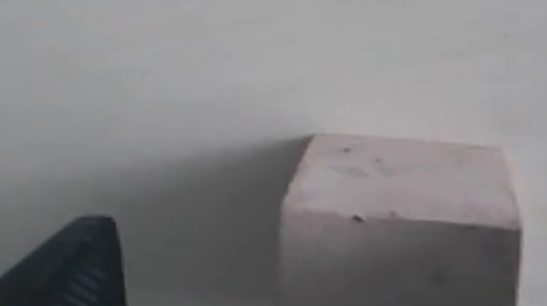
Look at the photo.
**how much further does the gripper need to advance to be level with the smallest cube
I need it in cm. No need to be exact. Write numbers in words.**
One centimetre

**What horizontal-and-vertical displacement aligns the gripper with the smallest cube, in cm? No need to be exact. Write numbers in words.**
Right by one centimetre, down by one centimetre

